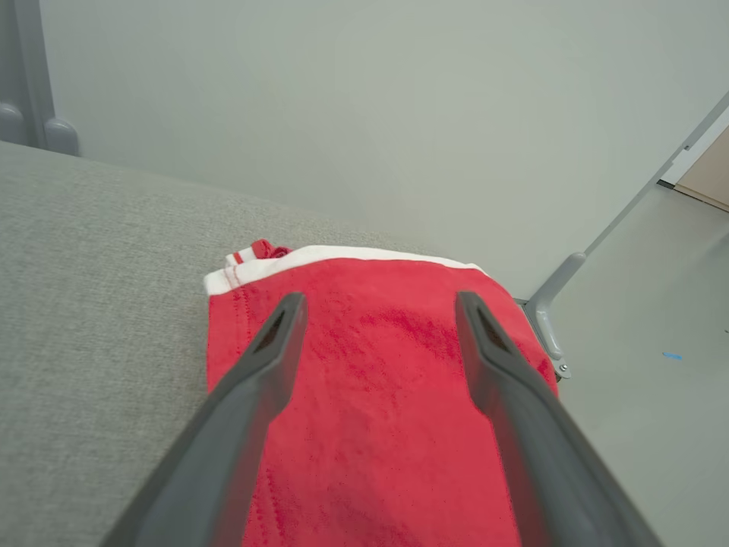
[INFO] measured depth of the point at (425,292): 18.8 centimetres
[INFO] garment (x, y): (373,396)
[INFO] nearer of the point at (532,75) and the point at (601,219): The point at (532,75)
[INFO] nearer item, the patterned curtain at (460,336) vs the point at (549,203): No patterned curtain visible
